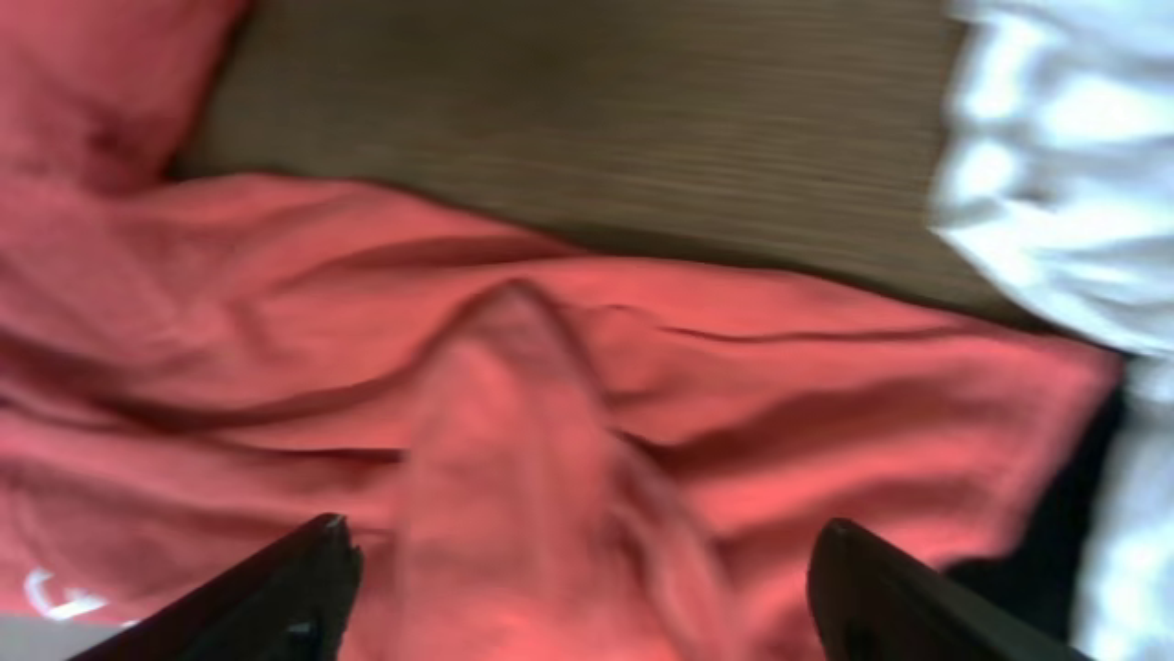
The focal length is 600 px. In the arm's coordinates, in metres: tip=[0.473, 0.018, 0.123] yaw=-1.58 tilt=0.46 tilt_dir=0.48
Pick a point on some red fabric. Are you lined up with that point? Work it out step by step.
Red fabric: pixel (589, 428)
Going straight down, the gripper lands at: (662, 414)
Error right in the picture ≈ -0.028 m
Error up in the picture ≈ -0.007 m
Picture right, in the arm's axes = (cos(yaw), sin(yaw)) = (cos(-1.58), sin(-1.58)) = (-0.009, -1.000)
Picture up, in the arm's axes = (-sin(yaw), cos(yaw)) = (1.000, -0.009)
Move = error right × picture right + error up × picture up = -0.028 × (-0.009, -1.000) + (-0.007) × (1.000, -0.009) = (-0.007, 0.028) m
New position = tip + move = (0.473, 0.018) + (-0.007, 0.028) = (0.466, 0.046) m
Distance to move = √((-0.007)² + 0.028²) = 0.029 m
Lined up (within 0.02 m)? 0.029 ≥ 0.02, so no
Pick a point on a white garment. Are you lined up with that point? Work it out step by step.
White garment: pixel (1053, 195)
Going straight down, the gripper lands at: (662, 414)
Error right in the picture ≈ 0.118 m
Error up in the picture ≈ 0.074 m
Picture right, in the arm's axes = (cos(yaw), sin(yaw)) = (cos(-1.58), sin(-1.58)) = (-0.009, -1.000)
Picture up, in the arm's axes = (-sin(yaw), cos(yaw)) = (1.000, -0.009)
Move = error right × picture right + error up × picture up = 0.118 × (-0.009, -1.000) + 0.074 × (1.000, -0.009) = (0.073, -0.119) m
New position = tip + move = (0.473, 0.018) + (0.073, -0.119) = (0.546, -0.101) m
Distance to move = √(0.073² + (-0.119)²) = 0.140 m
Lined up (within 0.02 m)? 0.140 ≥ 0.02, so no
